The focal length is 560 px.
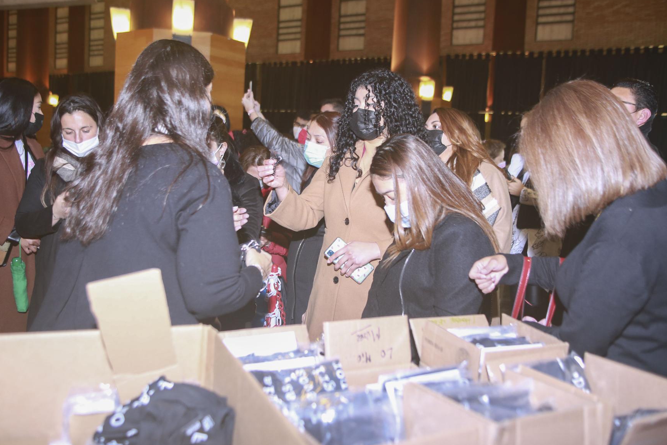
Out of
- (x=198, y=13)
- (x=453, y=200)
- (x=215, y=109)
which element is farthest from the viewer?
(x=198, y=13)

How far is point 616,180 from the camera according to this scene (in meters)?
1.36

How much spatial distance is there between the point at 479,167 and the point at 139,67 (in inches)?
80.8

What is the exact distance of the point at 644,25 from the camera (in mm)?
11280

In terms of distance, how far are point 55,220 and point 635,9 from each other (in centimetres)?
1238

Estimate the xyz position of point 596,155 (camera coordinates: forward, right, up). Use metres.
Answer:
(1.38, 0.64, 0.16)

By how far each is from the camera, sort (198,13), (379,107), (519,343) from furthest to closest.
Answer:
(198,13)
(379,107)
(519,343)

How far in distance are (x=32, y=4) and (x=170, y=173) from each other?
12.7 feet

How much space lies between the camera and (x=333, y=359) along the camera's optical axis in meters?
1.17

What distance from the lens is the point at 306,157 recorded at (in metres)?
3.12

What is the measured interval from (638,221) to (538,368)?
44 centimetres

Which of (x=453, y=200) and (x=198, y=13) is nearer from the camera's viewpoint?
(x=453, y=200)

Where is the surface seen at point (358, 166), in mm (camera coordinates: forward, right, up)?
(2460, 110, 246)

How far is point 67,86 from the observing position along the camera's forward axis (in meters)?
17.9

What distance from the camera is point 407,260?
1.94 metres

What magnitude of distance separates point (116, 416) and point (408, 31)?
10.2m

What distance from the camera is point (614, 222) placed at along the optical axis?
1325 mm

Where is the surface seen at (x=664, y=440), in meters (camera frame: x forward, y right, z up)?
(0.97, 0.57, -0.37)

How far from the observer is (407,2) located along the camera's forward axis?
10.2 meters

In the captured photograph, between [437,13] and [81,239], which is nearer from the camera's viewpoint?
[81,239]

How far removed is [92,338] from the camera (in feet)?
3.49

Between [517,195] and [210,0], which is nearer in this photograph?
[517,195]

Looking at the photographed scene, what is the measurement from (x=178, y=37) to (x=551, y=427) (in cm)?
543
